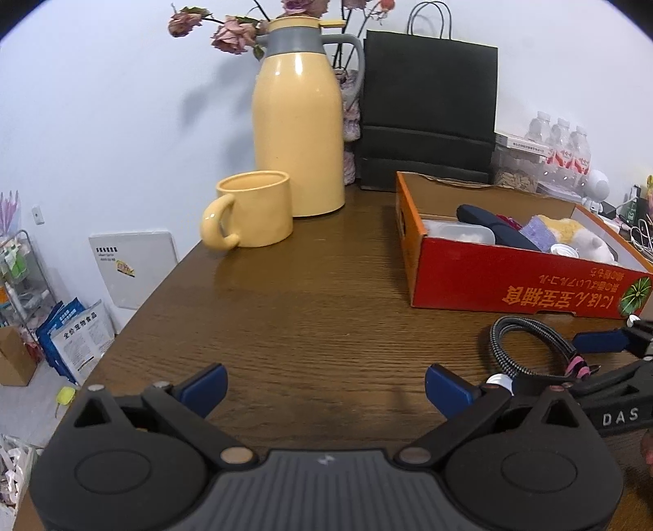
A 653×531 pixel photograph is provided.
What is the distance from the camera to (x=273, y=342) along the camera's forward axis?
234 millimetres

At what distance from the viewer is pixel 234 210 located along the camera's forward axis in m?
0.34

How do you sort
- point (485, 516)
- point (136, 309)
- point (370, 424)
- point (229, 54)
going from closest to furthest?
point (485, 516) < point (370, 424) < point (229, 54) < point (136, 309)

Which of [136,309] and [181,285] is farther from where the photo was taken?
[136,309]

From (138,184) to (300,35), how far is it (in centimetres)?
66.7

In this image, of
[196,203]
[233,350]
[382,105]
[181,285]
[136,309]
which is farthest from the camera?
[136,309]

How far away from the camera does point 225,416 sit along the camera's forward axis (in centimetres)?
17.7

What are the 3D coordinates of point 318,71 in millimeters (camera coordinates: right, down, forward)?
(-11, -310, 336)

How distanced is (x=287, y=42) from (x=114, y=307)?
3.862 feet

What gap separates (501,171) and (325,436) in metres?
0.57

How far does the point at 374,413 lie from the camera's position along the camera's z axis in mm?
180

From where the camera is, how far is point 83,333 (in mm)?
949

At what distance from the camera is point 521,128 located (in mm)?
513

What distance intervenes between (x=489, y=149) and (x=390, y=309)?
434 mm

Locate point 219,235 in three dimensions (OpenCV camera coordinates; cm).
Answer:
(-11.9, -6.6, 31.8)

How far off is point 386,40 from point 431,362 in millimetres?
540

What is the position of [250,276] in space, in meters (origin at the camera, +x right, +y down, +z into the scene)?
(-0.080, -0.019, 0.313)

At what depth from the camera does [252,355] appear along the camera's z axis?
0.730ft

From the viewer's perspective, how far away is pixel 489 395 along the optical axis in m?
0.08

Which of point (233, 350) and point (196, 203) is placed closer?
point (233, 350)

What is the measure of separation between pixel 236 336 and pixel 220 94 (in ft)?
2.06

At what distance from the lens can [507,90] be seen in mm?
470

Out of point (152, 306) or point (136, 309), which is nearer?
point (152, 306)
